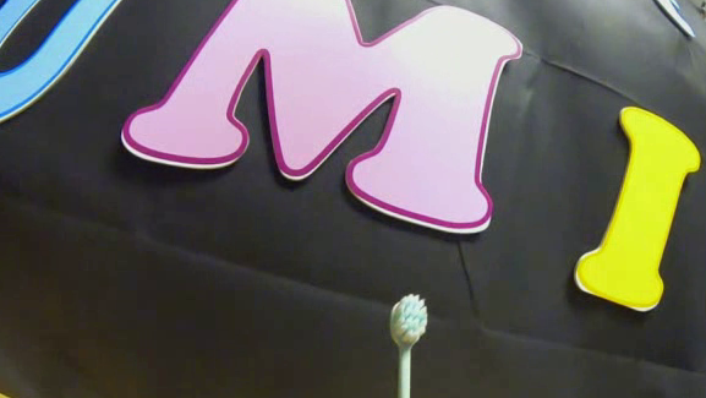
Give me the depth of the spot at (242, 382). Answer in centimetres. Roughly 32.0 centimetres.
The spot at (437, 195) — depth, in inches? Roughly 14.9 inches.
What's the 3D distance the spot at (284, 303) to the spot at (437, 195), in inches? Roughly 7.3 inches.
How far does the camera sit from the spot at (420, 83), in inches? Roughly 15.6 inches.
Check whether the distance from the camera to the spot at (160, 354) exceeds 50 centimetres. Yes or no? No.
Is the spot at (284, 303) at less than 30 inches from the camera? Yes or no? Yes.
